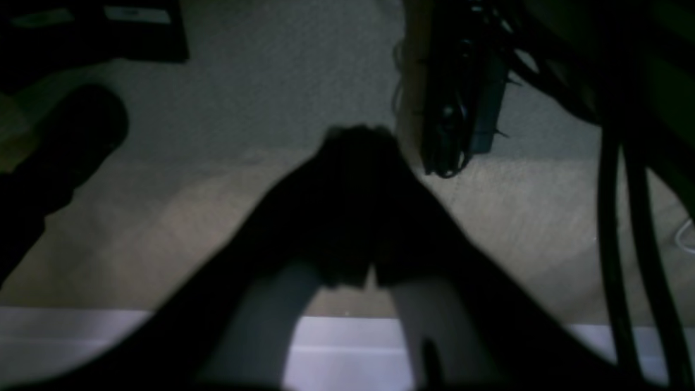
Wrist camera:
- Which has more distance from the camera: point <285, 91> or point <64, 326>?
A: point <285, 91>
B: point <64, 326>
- B
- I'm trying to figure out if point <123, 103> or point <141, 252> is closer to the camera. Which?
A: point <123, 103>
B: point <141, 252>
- A
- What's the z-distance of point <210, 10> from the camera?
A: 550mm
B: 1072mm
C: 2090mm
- A
